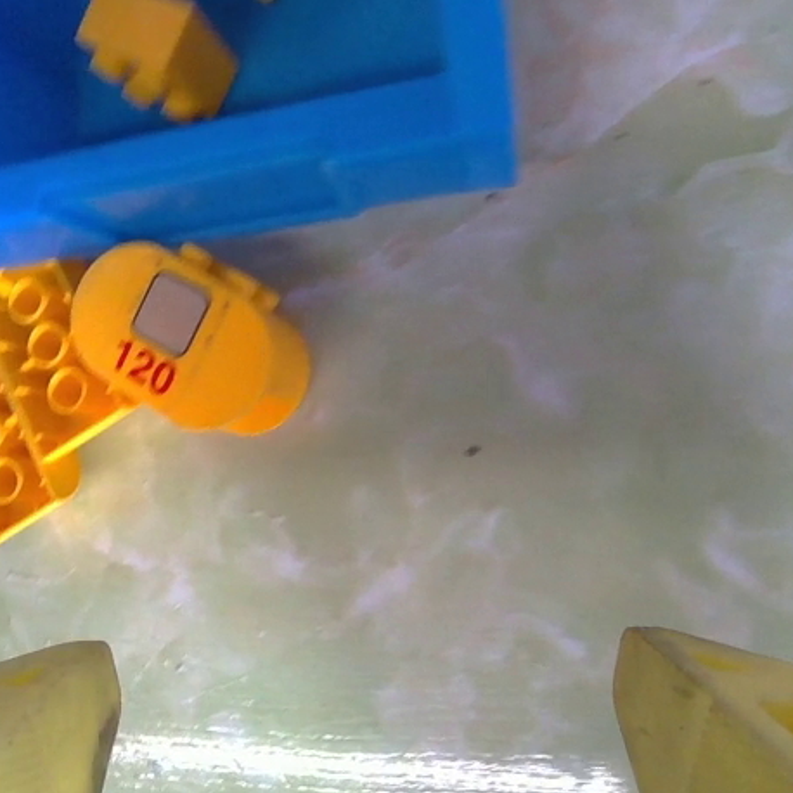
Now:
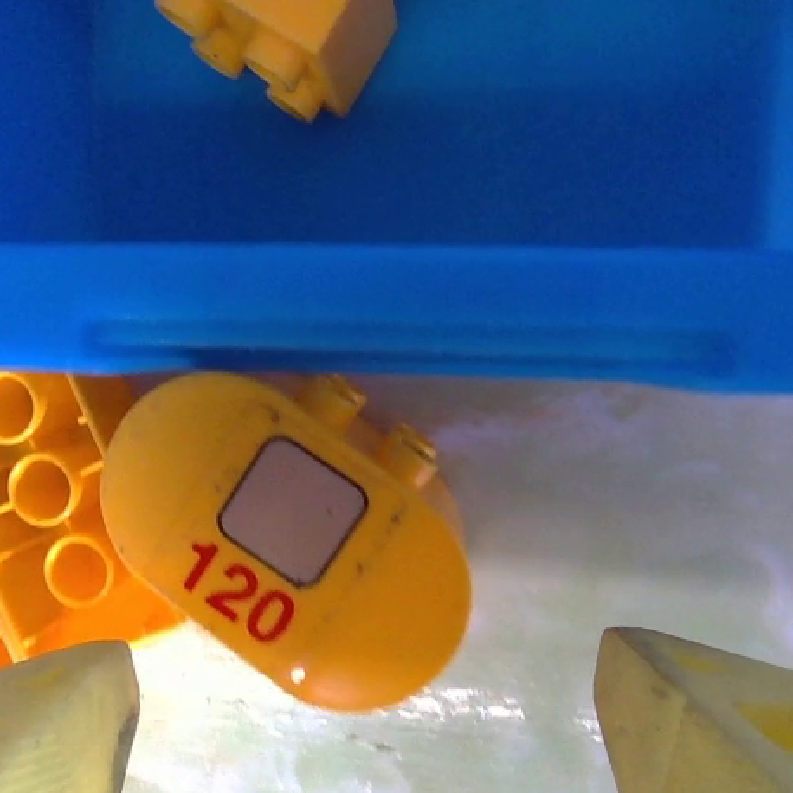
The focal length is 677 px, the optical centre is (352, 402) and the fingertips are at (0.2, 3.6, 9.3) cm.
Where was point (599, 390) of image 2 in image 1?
[380, 250]
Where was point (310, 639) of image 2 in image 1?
[184, 386]
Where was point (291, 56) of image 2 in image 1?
[158, 75]
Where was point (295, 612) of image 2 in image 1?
[175, 372]
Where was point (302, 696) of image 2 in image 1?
[181, 423]
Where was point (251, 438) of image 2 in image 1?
[147, 276]
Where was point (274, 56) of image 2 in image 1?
[151, 78]
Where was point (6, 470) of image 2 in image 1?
[27, 336]
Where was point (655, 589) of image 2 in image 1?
[437, 374]
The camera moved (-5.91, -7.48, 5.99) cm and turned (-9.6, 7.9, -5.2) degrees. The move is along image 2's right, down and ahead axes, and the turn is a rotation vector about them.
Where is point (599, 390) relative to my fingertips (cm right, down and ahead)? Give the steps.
Match in image 1: (380, 250)
Lens distortion: small
With the camera's turn undone = (380, 250) rotated by (9.6, -7.9, 5.2) degrees = (305, 123)
Shift in x = 305 - 599 = -294 px
Pixels from centre = 305 - 352 = -47 px
Depth = (focal length * move right - pixels from centre * move ahead) / shift = (677 * (-5.91) - (-47) * 5.99) / (-294) = (-4001.07 - (-281.53)) / (-294) = -3719.54 / (-294) = 12.7 cm
Right of the camera = (x - centre x) * depth / focal length = (599 - 352) * 12.7 / 677 = 4.6 cm
Down from the camera = (y - centre y) * depth / focal length = (390 - 402) * 12.7 / 677 = -0.2 cm
Offset = (right, down, depth) - fingertips = (4.6, -0.2, 12.7) - (0.2, 3.6, 9.3) = (4.4, -3.8, 3.4) cm
Would the fingertips close on that exact spot? no
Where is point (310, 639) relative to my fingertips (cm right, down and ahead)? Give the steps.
Match in image 1: (184, 386)
Lens distortion: small
With the camera's turn undone = (184, 386) rotated by (9.6, -7.9, 5.2) degrees = (84, 247)
Shift in y = 247 - 639 = -392 px
Pixels from centre = 247 - 402 = -155 px
Depth = (focal length * move down - pixels from centre * move ahead) / shift = (677 * (-7.48) - (-155) * 5.99) / (-392) = (-5063.96 - (-928.45)) / (-392) = -4135.51 / (-392) = 10.5 cm
Right of the camera = (x - centre x) * depth / focal length = (310 - 352) * 10.5 / 677 = -0.7 cm
Down from the camera = (y - centre y) * depth / focal length = (639 - 402) * 10.5 / 677 = 3.7 cm
Offset = (right, down, depth) - fingertips = (-0.7, 3.7, 10.5) - (0.2, 3.6, 9.3) = (-0.9, 0.1, 1.2) cm
Would the fingertips close on that exact spot? maybe
